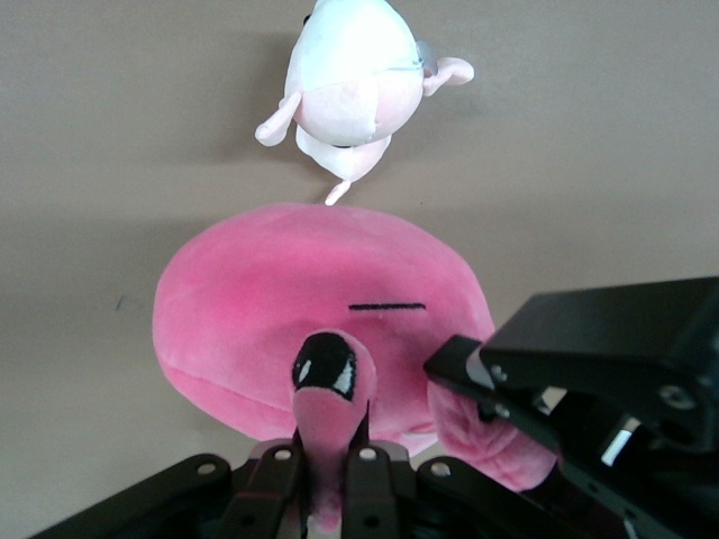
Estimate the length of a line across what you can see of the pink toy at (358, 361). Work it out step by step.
Actual size ~ 13.6 cm
Edges: (223, 420), (485, 306)
Size in the image = sqrt((485 - 223)**2 + (420 - 306)**2) = 286 px
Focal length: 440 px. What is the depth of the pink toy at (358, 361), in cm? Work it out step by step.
Depth = focal length * actual size / size in the image = 440 * 13.6 / 286 = 20.9 cm
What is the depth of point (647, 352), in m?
0.11
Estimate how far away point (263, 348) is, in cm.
19.4
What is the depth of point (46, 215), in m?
0.42
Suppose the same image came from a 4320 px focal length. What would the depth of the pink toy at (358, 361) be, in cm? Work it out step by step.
Depth = focal length * actual size / size in the image = 4320 * 13.6 / 286 = 205.4 cm
